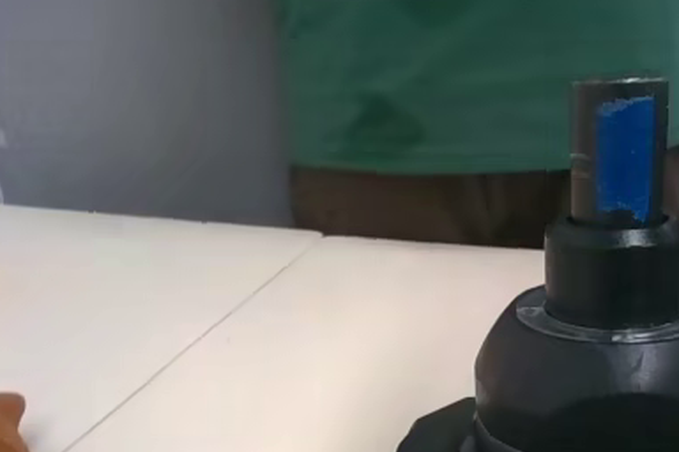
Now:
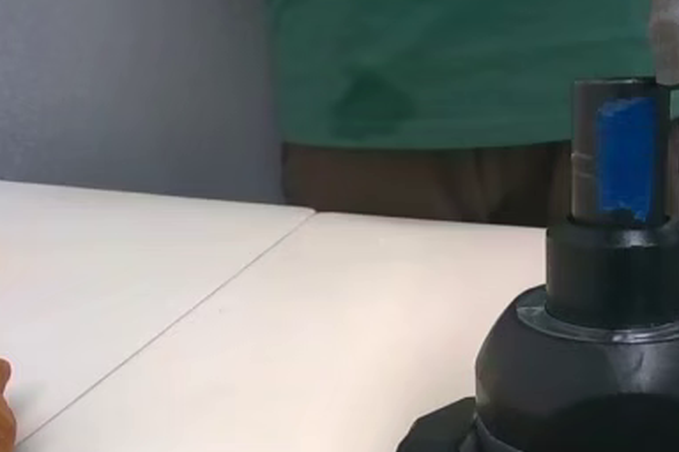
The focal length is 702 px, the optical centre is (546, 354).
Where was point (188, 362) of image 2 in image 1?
[197, 393]
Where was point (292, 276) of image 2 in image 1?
[298, 302]
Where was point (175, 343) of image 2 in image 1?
[184, 373]
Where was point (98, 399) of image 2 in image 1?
[108, 432]
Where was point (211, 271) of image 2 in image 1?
[217, 297]
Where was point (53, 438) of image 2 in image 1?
out of view
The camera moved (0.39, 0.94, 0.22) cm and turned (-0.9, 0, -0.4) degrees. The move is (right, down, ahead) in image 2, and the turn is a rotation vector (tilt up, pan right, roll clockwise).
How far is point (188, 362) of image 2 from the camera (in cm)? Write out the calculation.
In image 1: (197, 393)
Lens distortion: small
Corrected for the turn = (197, 393) rotated by (0.9, 0, 0.4) degrees = (197, 380)
Shift in y = 380 − 362 = 18 px
Pixels from centre = 380 − 354 = 26 px
Depth = (focal length × move down − pixels from centre × move ahead) ÷ shift = (702 × 0.94 − 26 × 0.22) ÷ 18 = (659.88 − 5.72) ÷ 18 = 654.16 ÷ 18 = 36.3 cm
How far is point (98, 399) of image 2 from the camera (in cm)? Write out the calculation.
In image 1: (108, 432)
Lens distortion: too large to triangulate
Estimated depth ≈ 33.2 cm
